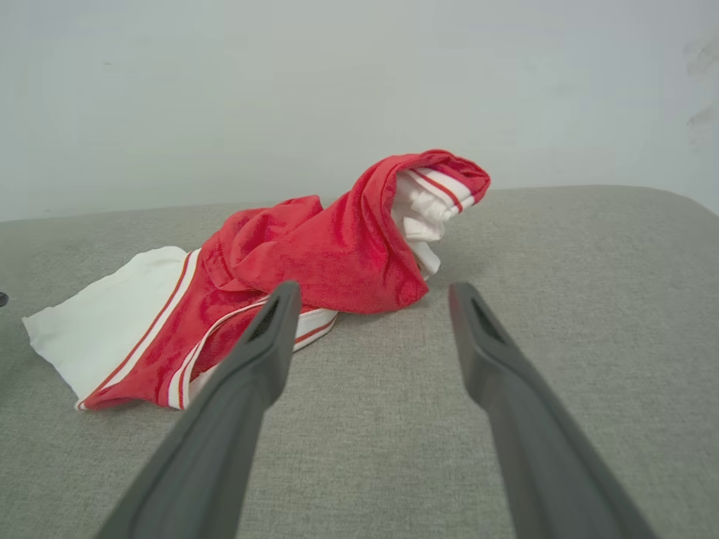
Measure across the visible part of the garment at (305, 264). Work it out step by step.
Real size ≈ 32.5 cm
Edge pixels: (62, 376), (488, 181)
Size in pixels = sqrt((488 - 62)^2 + (376 - 181)^2) = 469 px
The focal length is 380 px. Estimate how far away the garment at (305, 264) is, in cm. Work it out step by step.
Depth = focal length * real size / size in pixels = 380 * 32.5 / 469 = 26.3 cm
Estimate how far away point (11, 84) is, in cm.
55.1
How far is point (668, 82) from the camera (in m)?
0.498
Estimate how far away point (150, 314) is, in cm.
29.5
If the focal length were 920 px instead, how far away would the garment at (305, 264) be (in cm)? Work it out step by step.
Depth = focal length * real size / size in pixels = 920 * 32.5 / 469 = 63.8 cm
